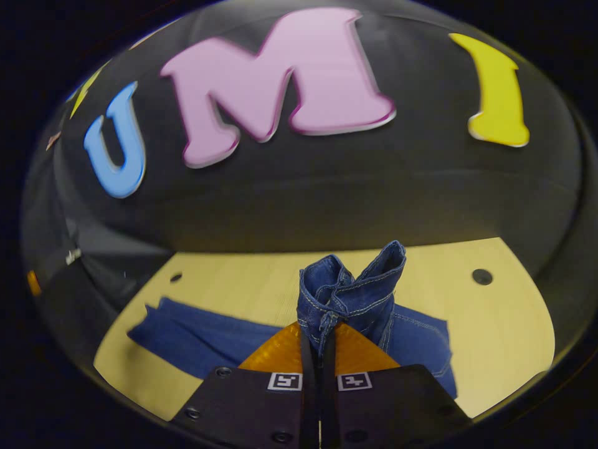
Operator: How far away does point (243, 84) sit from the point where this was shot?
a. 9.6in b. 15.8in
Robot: a.
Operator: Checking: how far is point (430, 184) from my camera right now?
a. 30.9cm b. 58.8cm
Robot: a.
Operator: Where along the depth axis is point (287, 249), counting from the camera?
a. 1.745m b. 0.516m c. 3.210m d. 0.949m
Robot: b.
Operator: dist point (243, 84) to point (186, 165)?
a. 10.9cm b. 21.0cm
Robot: b.
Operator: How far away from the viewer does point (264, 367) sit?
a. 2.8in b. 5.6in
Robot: a.
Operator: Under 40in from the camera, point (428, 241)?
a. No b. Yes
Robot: b.
